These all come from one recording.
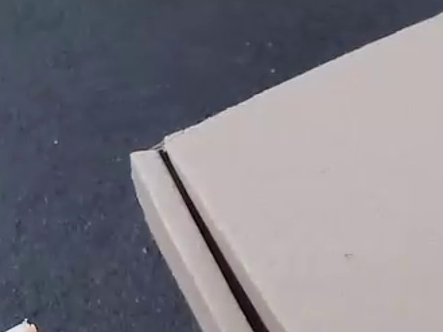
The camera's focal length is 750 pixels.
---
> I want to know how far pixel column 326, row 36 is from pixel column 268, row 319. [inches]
5.9 inches
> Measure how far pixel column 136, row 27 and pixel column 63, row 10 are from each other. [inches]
Estimated: 1.2 inches.
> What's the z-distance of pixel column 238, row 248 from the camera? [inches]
Looks like 5.7 inches.
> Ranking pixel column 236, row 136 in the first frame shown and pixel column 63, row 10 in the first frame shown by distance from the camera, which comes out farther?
Looks like pixel column 63, row 10 in the first frame shown.
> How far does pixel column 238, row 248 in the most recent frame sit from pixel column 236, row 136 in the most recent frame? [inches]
roughly 0.9 inches
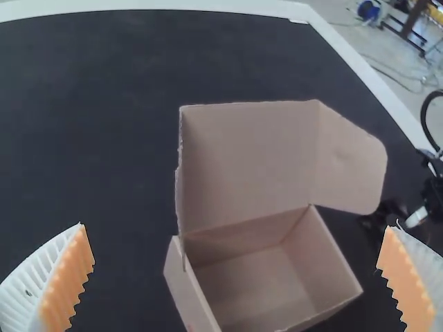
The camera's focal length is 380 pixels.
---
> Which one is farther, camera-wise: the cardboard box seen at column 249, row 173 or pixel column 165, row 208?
Pixel column 165, row 208 is further away.
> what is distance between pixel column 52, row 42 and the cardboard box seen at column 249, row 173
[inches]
Just about 21.7 inches.
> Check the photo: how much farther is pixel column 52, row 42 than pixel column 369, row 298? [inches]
Roughly 6.5 inches farther from the camera.
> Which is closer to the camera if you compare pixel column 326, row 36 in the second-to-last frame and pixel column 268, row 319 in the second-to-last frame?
Pixel column 268, row 319 in the second-to-last frame is closer.
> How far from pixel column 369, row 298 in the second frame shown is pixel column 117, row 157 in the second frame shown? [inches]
It comes to 16.3 inches.
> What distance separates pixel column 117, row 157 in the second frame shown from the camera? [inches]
Close to 20.5 inches.
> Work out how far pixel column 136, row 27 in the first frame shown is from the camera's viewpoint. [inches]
It's about 10.4 inches away.
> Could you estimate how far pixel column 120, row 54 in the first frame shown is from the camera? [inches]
I'd estimate 10.3 inches.
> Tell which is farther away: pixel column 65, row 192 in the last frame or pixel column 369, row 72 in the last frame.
Pixel column 369, row 72 in the last frame.
